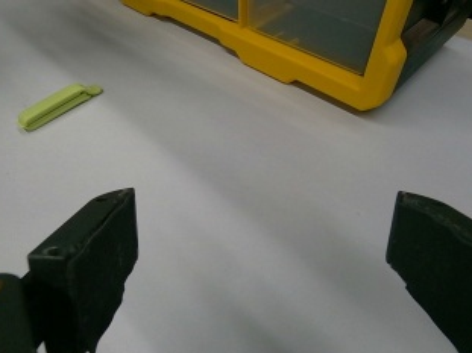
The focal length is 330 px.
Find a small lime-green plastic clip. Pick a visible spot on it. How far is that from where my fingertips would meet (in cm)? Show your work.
Where the fingertips would meet: pixel (256, 200), depth ≈ 11.2 cm
Small lime-green plastic clip: pixel (59, 102), depth ≈ 25.1 cm
Forward = object depth − fingertip depth = 25.1 − 11.2 = 13.9 cm
Right of the fingertips ≈ -13.9 cm
Down from the fingertips ≈ -6.7 cm
Straight-line distance = √(forward² + right² + down²) = √(13.9² + (-13.9)² + (-6.7)²) = 20.8 cm
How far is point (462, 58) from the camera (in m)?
0.283
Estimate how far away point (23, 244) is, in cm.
18.7
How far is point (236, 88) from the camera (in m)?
0.269
